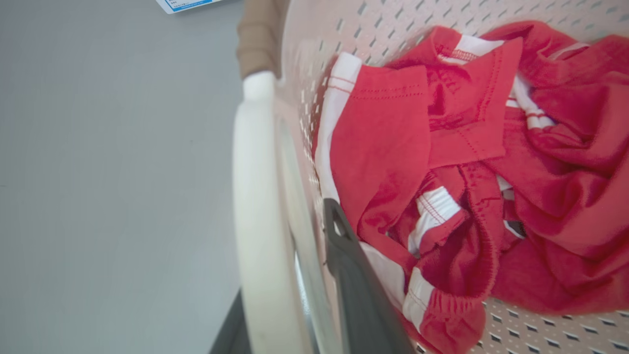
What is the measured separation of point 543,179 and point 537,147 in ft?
0.070

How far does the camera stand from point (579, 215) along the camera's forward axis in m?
0.127

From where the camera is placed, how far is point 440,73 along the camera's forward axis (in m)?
0.144

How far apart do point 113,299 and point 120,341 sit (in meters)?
0.032

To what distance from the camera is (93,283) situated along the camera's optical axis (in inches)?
6.77

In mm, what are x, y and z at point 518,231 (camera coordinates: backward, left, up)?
(-152, -133, -29)

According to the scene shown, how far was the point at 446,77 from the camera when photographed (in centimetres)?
14.4

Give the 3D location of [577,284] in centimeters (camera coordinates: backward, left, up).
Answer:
(-13.2, -15.4, -5.7)

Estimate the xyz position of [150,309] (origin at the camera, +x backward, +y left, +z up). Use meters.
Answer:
(-0.173, 0.120, -0.090)

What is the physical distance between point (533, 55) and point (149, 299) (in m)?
0.306

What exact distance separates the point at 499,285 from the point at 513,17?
0.548ft

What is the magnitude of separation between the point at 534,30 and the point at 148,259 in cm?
29.7

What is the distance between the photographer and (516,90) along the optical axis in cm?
15.1

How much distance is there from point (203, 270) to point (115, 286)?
65 millimetres

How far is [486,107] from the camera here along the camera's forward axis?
0.144 m

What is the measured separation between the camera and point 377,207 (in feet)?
0.454

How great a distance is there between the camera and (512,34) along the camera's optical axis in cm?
14.6

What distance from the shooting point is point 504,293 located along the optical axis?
0.146 meters
